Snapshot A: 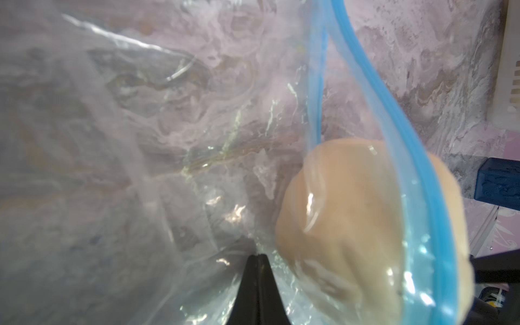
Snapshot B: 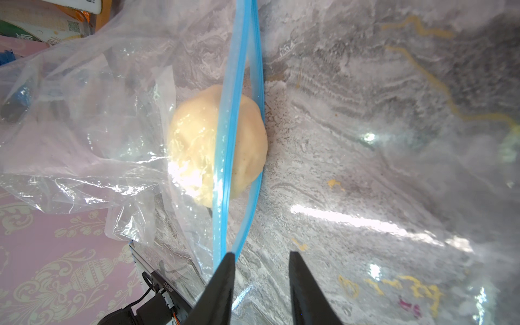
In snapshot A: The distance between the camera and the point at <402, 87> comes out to 143 millimetres.
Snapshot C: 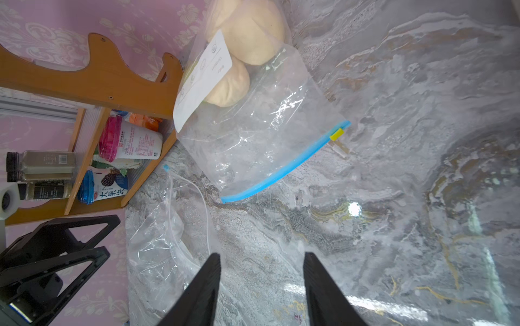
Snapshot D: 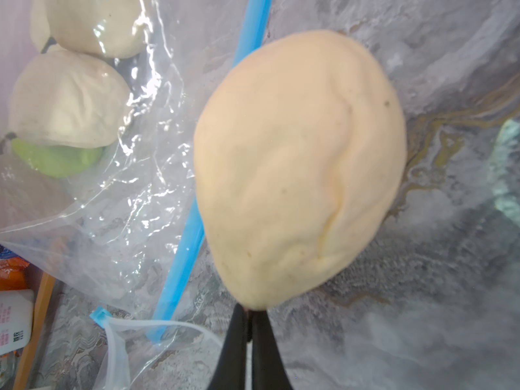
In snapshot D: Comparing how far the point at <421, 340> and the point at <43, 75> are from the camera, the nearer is the point at <421, 340>.
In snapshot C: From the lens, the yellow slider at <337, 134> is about 222 millimetres away.
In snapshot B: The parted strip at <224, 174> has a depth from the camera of 110 millimetres.
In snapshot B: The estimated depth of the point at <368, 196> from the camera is 112 millimetres.
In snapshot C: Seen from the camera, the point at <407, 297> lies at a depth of 183 millimetres.
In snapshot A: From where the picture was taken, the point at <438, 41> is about 159 millimetres away.
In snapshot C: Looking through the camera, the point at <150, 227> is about 548 millimetres away.
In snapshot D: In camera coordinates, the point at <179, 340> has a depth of 164 millimetres.
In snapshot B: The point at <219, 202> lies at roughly 116 millimetres from the camera.
